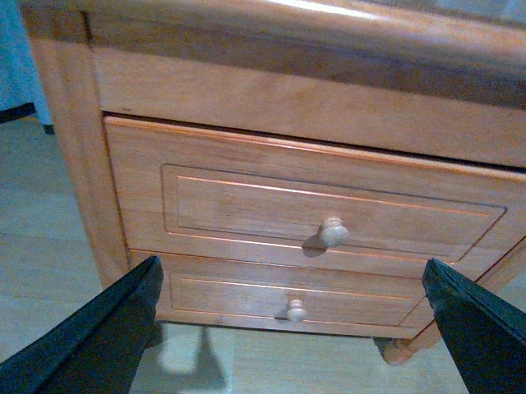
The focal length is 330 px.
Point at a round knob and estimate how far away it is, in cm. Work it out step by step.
Location: (333, 234)
Endpoints: (320, 232), (348, 232)
Size in pixels = 348 − 320 = 28 px
Physical size ≈ 2.2 cm
Distance = focal length × physical size / size in pixels = 330 × 2.2 / 28 = 25.9 cm
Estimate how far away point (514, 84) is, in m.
0.21
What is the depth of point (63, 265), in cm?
60.2
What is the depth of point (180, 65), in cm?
20.1
